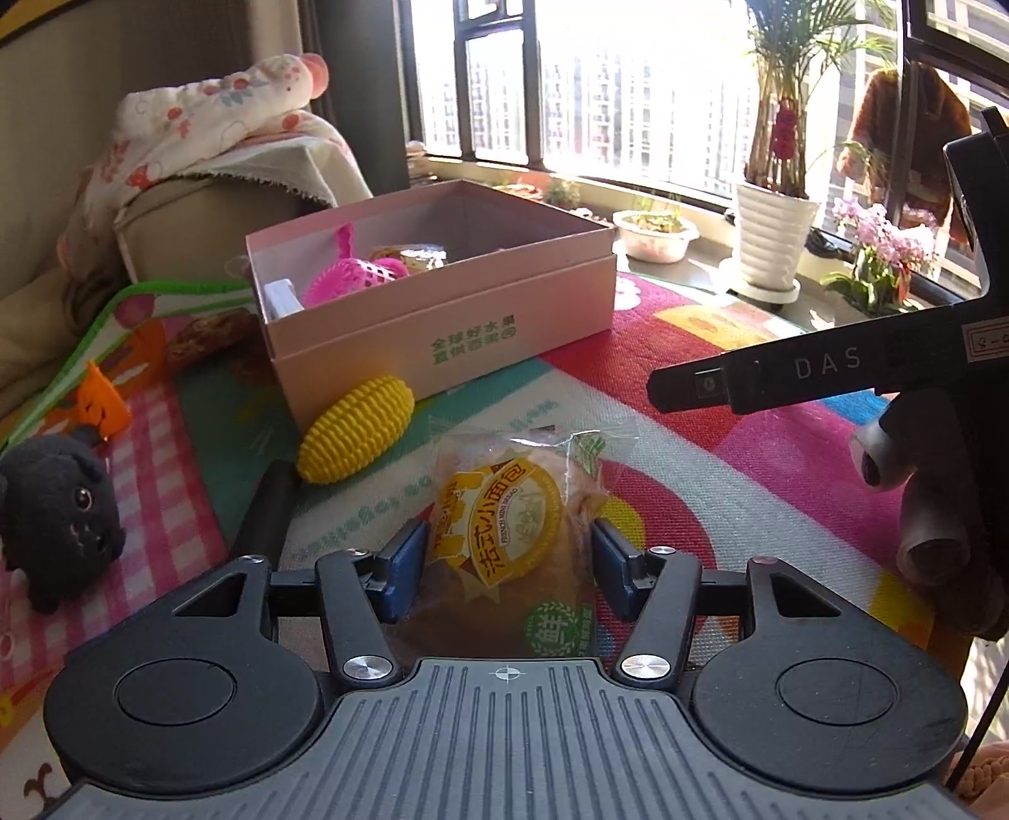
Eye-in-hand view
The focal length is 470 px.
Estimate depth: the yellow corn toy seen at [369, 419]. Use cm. 19.8 cm
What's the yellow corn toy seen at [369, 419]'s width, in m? 0.030 m
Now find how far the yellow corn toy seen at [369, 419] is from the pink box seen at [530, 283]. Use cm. 11.0 cm
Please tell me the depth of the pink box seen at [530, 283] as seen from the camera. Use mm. 241 mm
